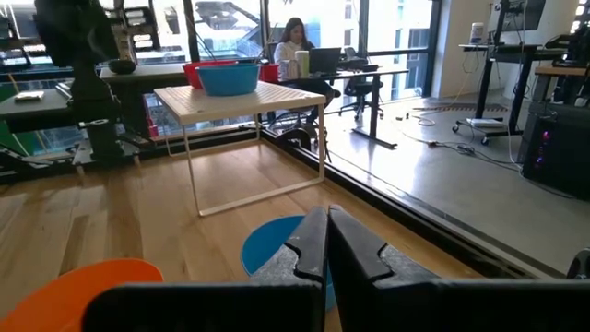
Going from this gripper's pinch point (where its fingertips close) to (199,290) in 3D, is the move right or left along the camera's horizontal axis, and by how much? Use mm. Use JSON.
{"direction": "left", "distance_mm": 23}

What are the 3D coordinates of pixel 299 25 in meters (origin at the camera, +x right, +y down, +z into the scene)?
(-0.017, -1.483, 3.132)

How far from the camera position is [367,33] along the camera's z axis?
159.50 inches

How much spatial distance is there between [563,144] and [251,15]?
308.0cm

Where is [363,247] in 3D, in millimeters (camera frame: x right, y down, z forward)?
(15, 19, 74)

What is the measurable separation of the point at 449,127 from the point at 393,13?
183.9 cm

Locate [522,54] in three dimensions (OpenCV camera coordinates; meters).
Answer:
(1.870, -0.962, 2.544)

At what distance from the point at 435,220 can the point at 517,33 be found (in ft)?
10.526

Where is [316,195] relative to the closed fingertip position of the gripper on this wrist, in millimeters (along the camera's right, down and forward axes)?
(16, 25, 392)

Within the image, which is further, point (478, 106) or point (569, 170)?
point (478, 106)

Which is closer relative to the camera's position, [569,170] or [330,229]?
[330,229]

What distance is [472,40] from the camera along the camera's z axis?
2.963m

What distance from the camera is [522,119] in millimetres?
3003

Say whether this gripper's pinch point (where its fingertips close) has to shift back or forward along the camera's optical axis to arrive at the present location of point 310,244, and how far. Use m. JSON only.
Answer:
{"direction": "back", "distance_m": 0.034}

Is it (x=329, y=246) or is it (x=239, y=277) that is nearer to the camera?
(x=329, y=246)

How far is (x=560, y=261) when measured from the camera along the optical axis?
4.760 ft

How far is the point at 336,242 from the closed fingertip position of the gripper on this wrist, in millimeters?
23

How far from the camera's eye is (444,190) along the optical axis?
2.121 m

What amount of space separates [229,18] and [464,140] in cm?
277.7

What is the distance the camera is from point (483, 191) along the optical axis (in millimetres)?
2087

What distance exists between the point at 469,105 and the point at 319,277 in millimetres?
4865

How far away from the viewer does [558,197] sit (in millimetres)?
1977

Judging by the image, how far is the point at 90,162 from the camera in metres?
0.625

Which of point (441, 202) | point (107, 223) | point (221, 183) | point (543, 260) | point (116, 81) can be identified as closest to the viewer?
point (107, 223)

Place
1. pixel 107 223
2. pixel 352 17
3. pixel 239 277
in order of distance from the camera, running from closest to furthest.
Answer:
pixel 239 277
pixel 107 223
pixel 352 17

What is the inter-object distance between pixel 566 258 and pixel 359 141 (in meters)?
1.982

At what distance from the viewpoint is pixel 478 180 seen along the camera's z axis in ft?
7.396
